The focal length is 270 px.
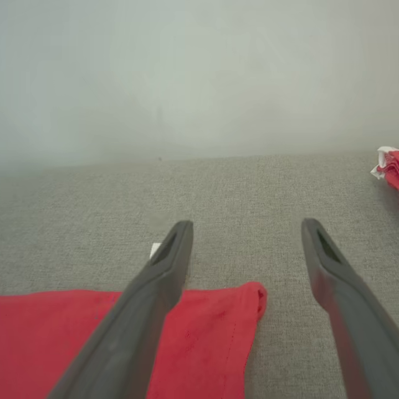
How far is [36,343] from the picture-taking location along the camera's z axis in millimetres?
182

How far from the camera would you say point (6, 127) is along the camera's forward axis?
552mm

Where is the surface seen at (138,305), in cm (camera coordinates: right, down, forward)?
(-1.6, 2.9, 7.6)

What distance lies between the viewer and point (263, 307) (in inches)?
6.78

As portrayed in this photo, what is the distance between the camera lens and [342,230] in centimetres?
20.8

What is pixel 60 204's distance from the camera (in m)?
0.312

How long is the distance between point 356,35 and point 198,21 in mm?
212

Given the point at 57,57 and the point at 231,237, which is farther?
the point at 57,57

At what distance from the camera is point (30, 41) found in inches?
17.49

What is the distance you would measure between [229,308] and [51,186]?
267mm

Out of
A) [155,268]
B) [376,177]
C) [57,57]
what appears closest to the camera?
[155,268]

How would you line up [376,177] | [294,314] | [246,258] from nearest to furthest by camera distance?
[294,314] → [246,258] → [376,177]

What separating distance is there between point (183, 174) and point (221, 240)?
12.1 centimetres

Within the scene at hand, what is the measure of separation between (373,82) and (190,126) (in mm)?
297

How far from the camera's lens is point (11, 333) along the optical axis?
0.190m

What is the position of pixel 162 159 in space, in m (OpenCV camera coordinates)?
(-0.064, -0.074, 0.537)

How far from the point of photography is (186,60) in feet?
1.366

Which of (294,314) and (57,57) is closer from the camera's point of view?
(294,314)

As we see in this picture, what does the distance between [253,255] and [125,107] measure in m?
0.371

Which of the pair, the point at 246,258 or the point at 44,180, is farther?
the point at 44,180

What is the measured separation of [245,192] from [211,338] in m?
0.150

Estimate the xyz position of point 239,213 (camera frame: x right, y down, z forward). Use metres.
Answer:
(0.037, 0.012, 0.249)

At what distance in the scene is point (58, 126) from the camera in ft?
1.748
